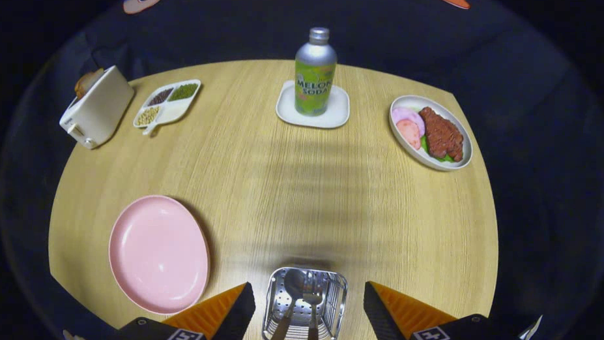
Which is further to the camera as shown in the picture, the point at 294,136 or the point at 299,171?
the point at 294,136

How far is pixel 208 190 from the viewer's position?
1.046ft

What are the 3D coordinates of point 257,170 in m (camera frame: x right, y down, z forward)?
(-0.071, 0.000, 0.338)

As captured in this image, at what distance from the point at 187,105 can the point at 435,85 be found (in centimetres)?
73.8

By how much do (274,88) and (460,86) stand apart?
617 millimetres

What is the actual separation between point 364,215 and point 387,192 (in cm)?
6.1

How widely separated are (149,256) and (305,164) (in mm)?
313

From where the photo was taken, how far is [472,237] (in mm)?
278

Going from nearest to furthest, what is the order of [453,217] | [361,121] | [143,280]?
[143,280], [453,217], [361,121]

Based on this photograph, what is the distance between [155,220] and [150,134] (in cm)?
23.2

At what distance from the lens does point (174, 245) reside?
10.33 inches

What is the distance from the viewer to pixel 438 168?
0.328 meters

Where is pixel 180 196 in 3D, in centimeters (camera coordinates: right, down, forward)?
(-20.2, 4.3, 31.0)

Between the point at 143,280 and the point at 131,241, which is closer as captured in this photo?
the point at 143,280

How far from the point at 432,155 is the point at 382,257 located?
23.3 centimetres

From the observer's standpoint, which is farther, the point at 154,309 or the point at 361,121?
the point at 361,121

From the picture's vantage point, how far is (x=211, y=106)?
0.414 meters

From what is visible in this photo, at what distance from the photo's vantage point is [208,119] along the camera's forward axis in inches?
15.55

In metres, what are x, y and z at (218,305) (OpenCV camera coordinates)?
(-0.050, 0.086, 0.091)

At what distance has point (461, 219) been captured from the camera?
11.67 inches

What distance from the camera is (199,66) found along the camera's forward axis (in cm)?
50.8

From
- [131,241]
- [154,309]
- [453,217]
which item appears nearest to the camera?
[154,309]

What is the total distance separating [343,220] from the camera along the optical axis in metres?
0.297
